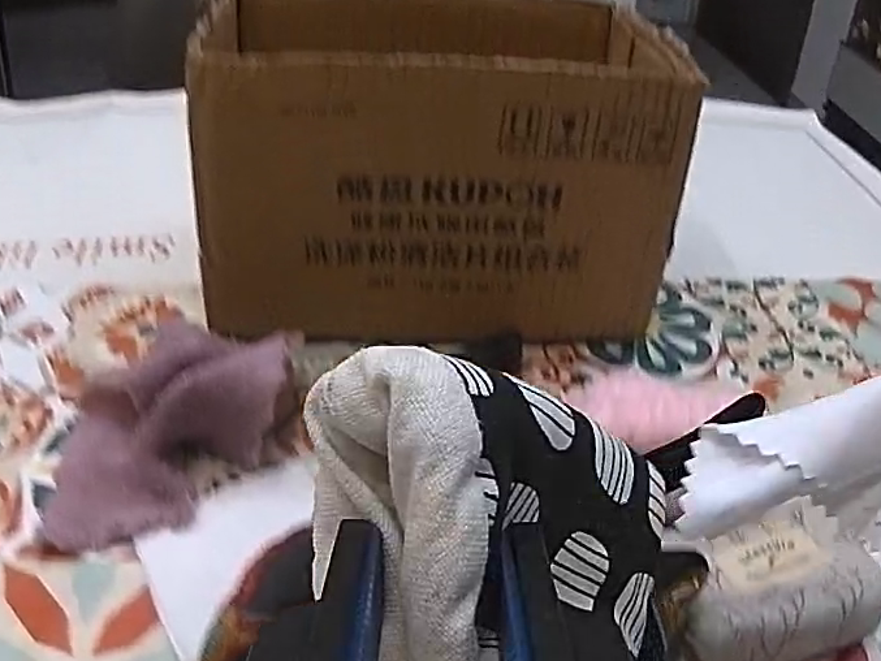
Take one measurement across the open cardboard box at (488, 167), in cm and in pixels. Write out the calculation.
Actual span ~ 22.8 cm
Edges: (189, 156), (687, 175)
Span in the image = sqrt((687 - 189)**2 + (175 - 156)**2) = 498 px
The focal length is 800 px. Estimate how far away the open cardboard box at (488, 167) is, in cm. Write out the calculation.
Distance = focal length * actual span / span in the image = 800 * 22.8 / 498 = 36.6 cm
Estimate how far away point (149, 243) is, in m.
0.474
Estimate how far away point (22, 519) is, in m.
0.306
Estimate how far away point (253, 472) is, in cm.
33.6
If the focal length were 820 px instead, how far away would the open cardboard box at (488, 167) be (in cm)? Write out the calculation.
Distance = focal length * actual span / span in the image = 820 * 22.8 / 498 = 37.5 cm
